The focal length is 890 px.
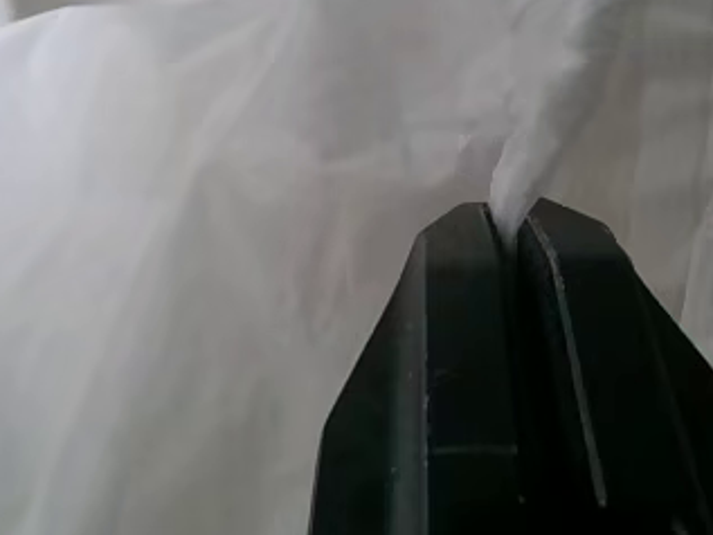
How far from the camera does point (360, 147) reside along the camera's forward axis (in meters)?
0.13

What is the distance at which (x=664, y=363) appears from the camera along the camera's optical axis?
0.223 feet

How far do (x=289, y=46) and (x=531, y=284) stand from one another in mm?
84

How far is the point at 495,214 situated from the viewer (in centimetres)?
8.8

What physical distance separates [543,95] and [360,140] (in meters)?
0.04

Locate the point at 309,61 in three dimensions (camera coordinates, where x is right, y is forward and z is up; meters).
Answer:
(-0.008, 0.143, 0.034)

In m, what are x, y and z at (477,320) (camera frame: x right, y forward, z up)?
(0.010, 0.071, -0.004)

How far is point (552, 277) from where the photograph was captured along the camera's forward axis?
7.4 centimetres

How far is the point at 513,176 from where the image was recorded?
8.9 centimetres

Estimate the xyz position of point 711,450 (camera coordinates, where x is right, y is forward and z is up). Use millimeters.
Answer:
(25, 62, -13)

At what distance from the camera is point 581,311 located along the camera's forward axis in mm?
70

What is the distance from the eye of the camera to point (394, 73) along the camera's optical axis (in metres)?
0.14

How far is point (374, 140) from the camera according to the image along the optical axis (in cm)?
13.0

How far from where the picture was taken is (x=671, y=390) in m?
0.07
